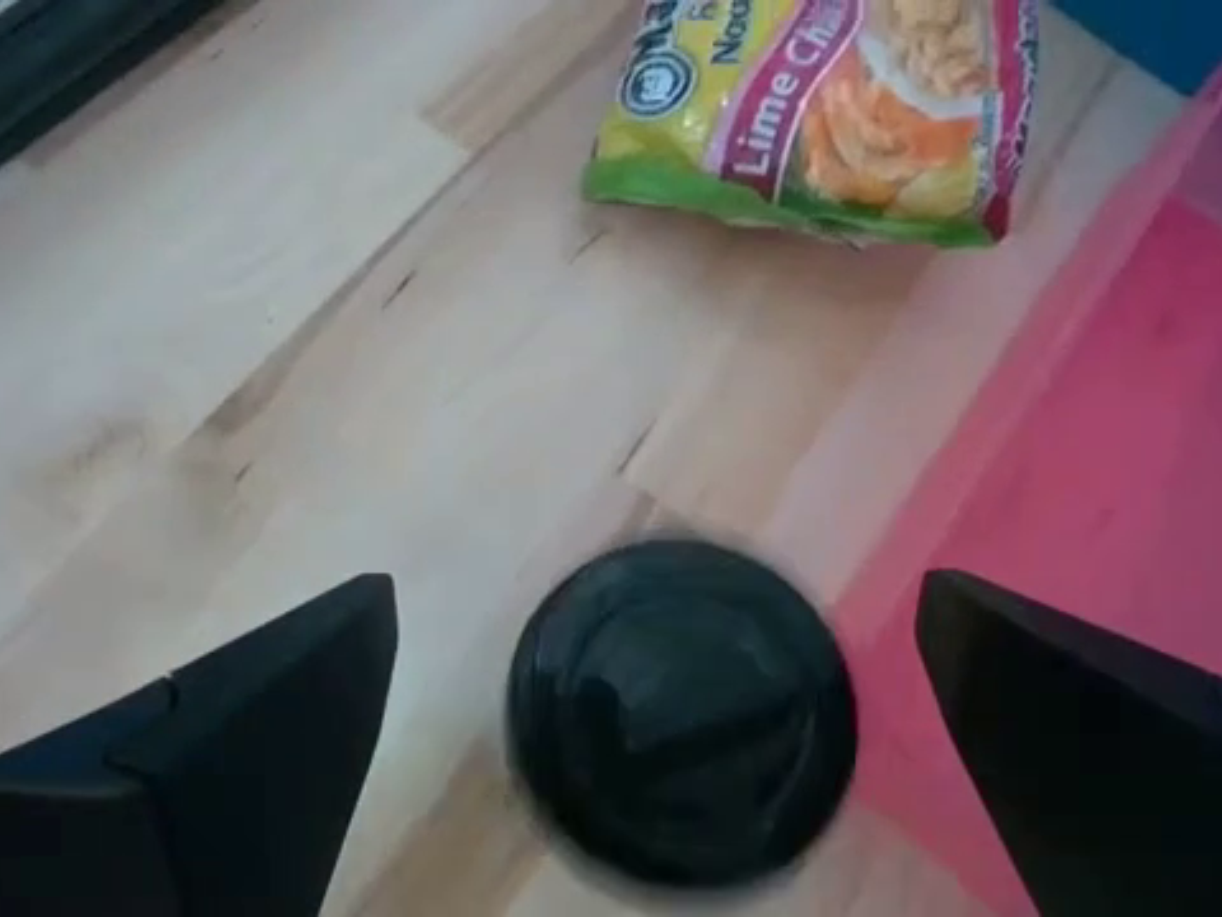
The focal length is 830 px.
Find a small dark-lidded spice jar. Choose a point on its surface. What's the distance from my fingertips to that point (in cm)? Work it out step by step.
Where the fingertips would meet: at (672, 612), depth ≈ 11.0 cm
Small dark-lidded spice jar: at (681, 706), depth ≈ 9.7 cm
Ahead = object depth − fingertip depth = 9.7 − 11.0 = -1.3 cm
Right of the fingertips ≈ 0.0 cm
Down from the fingertips ≈ 0.9 cm
Distance = √(ahead² + right² + down²) = √((-1.3)² + 0.0² + 0.9²) = 1.6 cm
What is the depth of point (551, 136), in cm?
25.8
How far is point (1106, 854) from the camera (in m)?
0.075
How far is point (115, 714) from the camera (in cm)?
6.7
